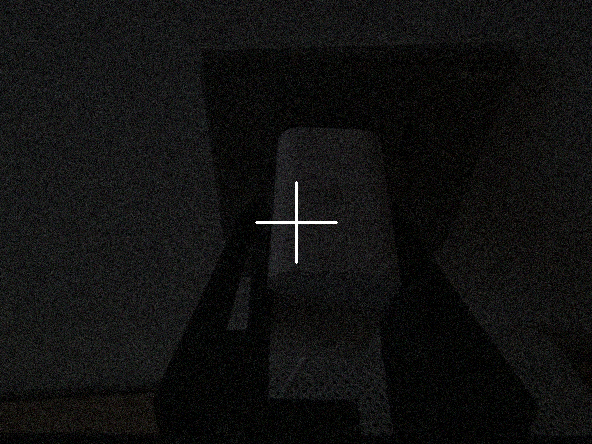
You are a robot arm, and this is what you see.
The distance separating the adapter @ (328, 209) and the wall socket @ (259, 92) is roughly 1.7 inches.
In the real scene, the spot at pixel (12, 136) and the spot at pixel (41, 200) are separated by 1.0 inches, point to point.
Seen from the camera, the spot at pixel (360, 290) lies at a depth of 3.4 inches.
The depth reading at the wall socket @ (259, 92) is 4.4 inches.
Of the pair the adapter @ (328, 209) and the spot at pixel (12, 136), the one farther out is the spot at pixel (12, 136).
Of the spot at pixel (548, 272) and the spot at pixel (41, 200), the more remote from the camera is the spot at pixel (548, 272).
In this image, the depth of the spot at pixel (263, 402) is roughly 2.4 inches.
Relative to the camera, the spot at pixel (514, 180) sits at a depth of 6.2 inches.
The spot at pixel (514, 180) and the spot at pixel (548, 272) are 3.0 inches apart.
